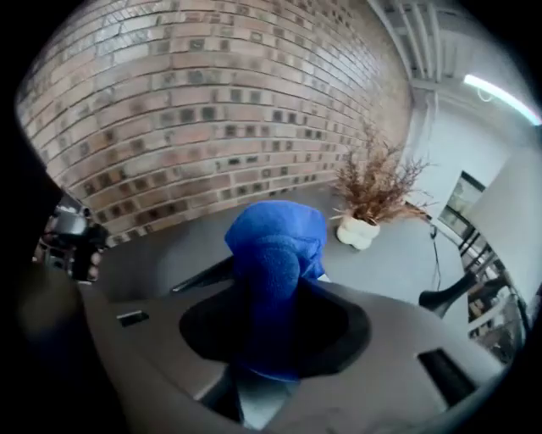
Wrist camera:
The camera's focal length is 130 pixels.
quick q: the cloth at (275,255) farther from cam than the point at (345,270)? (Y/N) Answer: N.
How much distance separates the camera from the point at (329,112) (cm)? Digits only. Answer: 53.5
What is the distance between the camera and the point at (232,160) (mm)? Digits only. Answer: 449
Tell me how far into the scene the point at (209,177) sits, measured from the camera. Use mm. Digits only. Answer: 438
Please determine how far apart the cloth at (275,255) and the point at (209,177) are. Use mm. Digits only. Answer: 448
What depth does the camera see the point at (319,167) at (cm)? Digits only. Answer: 72.1
